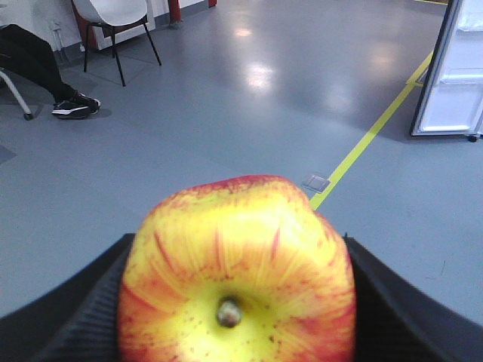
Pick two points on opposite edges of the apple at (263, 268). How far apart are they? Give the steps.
Physical span: about 5.7 cm
Edge pixels: (125, 268), (351, 268)
Apparent span = 351 - 125 = 226 px
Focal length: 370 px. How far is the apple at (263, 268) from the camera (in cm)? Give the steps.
Distance from the camera = focal length * physical span / apparent span = 370 * 5.7 / 226 = 9.3 cm
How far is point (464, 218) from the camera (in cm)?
172.4
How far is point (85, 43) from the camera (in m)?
3.11
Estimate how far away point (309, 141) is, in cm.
225.6
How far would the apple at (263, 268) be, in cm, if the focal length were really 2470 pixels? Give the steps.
Distance from the camera = focal length * physical span / apparent span = 2470 * 5.7 / 226 = 62.3 cm
